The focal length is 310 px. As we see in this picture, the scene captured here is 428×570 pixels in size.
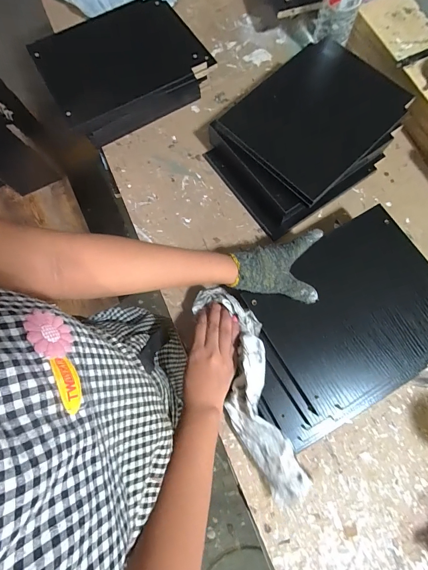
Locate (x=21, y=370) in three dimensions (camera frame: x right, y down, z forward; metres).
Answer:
(-0.118, 0.052, 0.187)

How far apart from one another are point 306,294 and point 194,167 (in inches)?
13.64

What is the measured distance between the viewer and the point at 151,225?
0.586 m

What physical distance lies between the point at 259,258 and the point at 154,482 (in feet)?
1.007

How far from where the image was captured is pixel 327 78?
21.07 inches

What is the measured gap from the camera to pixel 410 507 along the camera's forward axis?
47.0 cm

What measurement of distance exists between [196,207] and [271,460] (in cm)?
44.8

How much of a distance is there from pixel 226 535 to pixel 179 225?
1.266 meters

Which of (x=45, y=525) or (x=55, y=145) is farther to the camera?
(x=55, y=145)

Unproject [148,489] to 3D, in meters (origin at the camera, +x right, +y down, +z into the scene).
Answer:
(-0.069, 0.218, 0.326)

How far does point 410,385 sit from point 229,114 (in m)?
0.569

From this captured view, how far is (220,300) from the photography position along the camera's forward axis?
0.474 m

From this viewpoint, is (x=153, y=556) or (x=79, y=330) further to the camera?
(x=153, y=556)

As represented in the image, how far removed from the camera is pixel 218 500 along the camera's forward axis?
1.245 metres

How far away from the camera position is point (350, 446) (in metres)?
0.489

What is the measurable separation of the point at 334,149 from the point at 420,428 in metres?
0.515

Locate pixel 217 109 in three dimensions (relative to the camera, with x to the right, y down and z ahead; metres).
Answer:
(0.008, -0.374, 0.652)

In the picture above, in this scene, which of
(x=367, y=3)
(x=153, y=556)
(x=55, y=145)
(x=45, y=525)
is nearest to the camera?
(x=45, y=525)

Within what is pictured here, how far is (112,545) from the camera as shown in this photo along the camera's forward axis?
0.210m

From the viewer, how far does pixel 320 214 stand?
0.589 meters

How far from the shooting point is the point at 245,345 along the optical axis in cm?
44.6

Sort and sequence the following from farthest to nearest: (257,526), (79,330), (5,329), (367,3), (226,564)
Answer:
1. (226,564)
2. (367,3)
3. (257,526)
4. (79,330)
5. (5,329)

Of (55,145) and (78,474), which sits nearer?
(78,474)
